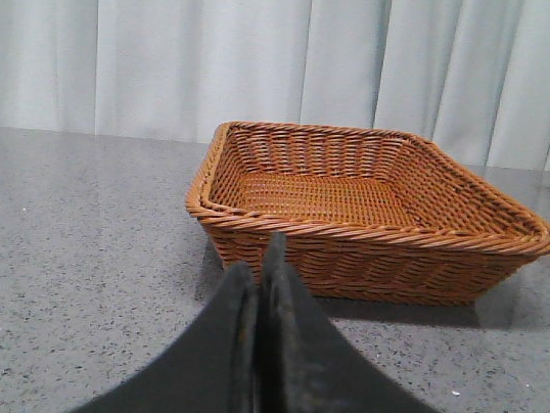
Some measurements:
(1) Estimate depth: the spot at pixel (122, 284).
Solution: 348 millimetres.
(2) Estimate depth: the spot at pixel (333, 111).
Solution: 774 millimetres.
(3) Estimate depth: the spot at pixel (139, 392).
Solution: 63 millimetres.
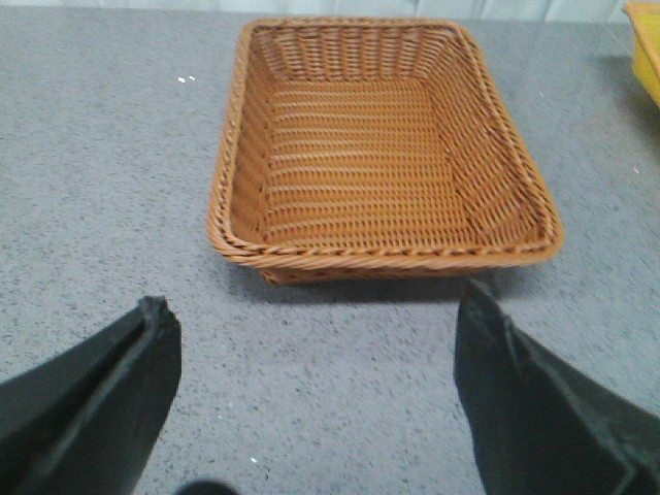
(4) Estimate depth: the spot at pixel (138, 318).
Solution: 95 millimetres.
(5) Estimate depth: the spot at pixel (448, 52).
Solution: 544 millimetres.
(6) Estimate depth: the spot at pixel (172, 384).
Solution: 106 millimetres.
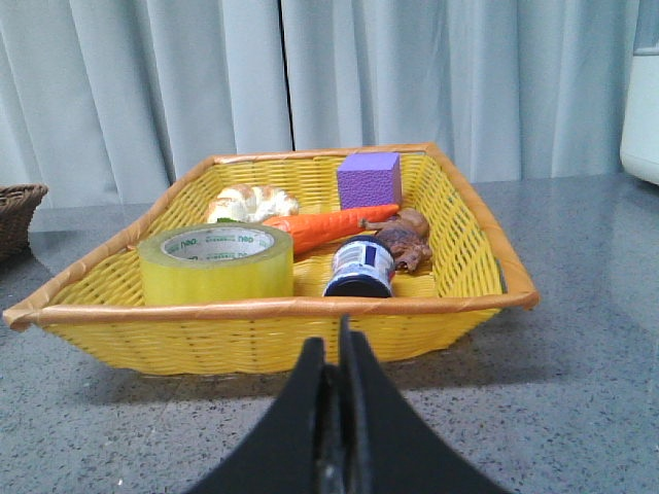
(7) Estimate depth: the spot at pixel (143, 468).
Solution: 252 millimetres.
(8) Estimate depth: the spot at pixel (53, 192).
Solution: 808 millimetres.
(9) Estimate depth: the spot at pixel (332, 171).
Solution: 619 millimetres.
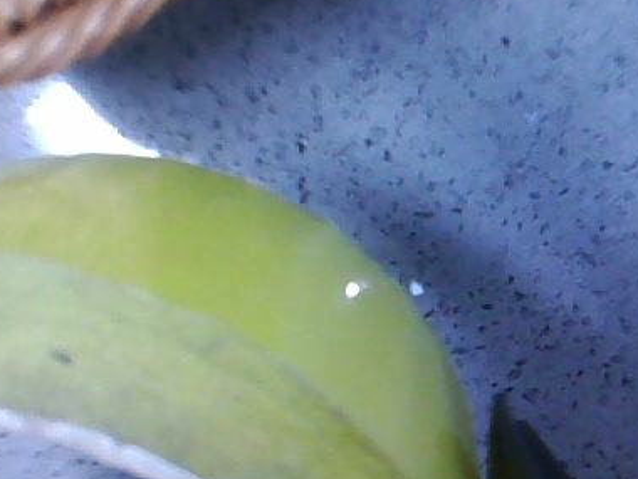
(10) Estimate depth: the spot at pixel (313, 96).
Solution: 210 millimetres.
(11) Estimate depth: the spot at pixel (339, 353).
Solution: 85 millimetres.
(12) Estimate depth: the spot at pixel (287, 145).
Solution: 211 millimetres.
